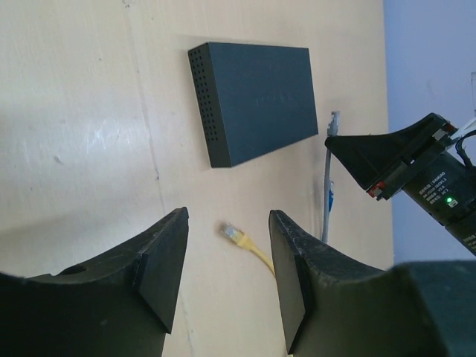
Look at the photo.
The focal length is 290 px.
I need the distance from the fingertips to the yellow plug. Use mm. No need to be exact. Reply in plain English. The distance separating the yellow plug from the fingertips is 130 millimetres.
